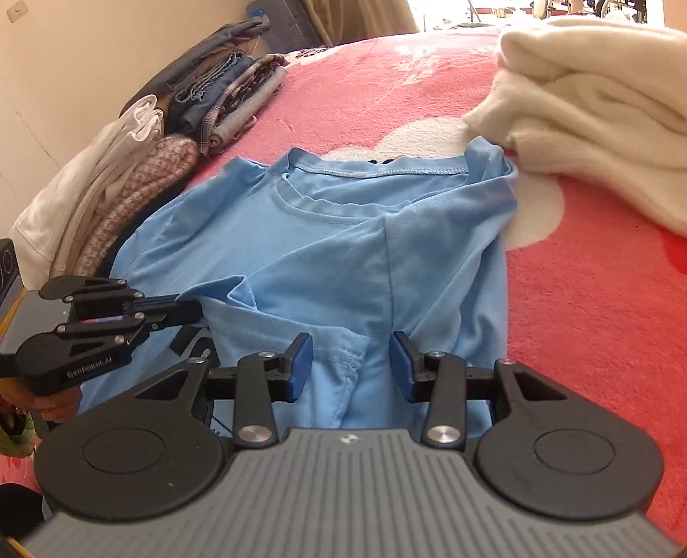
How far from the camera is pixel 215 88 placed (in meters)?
0.392

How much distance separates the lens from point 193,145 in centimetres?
38.8

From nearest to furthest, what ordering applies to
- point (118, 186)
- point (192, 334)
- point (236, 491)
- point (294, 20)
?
point (236, 491) → point (192, 334) → point (118, 186) → point (294, 20)

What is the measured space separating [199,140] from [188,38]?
1245 mm

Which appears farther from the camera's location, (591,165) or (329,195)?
(329,195)

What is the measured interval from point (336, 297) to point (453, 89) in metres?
0.271

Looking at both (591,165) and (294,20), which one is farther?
(294,20)

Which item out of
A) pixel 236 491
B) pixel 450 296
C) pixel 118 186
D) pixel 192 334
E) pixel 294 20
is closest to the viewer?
pixel 236 491

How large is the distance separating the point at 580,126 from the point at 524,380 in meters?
0.190

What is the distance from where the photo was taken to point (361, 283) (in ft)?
0.549

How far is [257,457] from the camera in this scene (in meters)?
0.054

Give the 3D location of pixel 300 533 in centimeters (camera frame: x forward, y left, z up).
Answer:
(3.7, 0.7, -3.8)

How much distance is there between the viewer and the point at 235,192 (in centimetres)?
29.1

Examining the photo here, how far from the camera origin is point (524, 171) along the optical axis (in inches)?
7.56

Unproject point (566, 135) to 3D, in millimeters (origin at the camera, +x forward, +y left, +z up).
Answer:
(165, -146, 98)

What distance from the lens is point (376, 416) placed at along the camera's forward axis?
0.134 metres

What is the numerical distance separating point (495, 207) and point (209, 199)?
0.818 feet

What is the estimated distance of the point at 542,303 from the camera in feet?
0.460

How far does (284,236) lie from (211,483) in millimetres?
202

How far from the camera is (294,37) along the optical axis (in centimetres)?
123.8

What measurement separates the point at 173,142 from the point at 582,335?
0.474 m

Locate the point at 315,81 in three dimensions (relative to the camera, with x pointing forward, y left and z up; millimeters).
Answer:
(437, 54, 314)

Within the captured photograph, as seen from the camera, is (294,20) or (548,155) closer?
(548,155)
